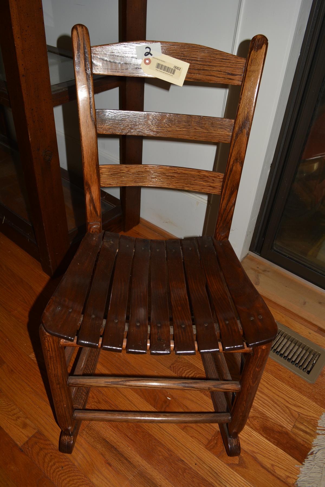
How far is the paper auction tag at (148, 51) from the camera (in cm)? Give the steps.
Edges: (136, 53), (161, 49)
Physical span: about 6.2 cm
Span in the image = sqrt((161 - 136)^2 + (53 - 49)^2) = 25 px
Focal length: about 370 px
Distance = focal length * physical span / span in the image = 370 * 6.2 / 25 = 91.8 cm
